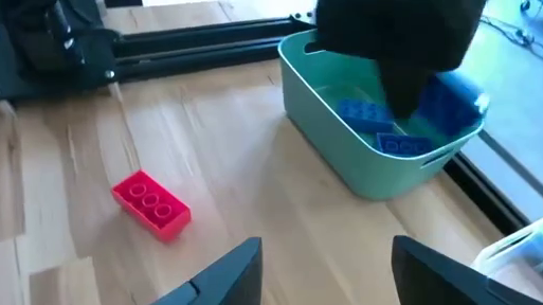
The distance from the blue brick at <368, 118> to the small red block at <145, 199> is 10.1 inches.
Between the small red block at <145, 199> and the blue brick at <368, 118>, the one that lies farther from the camera is the blue brick.
The span of the small red block at <145, 199> from edge to edge is 1.3 inches.
The longest side of the small red block at <145, 199> is approximately 2.7 inches.
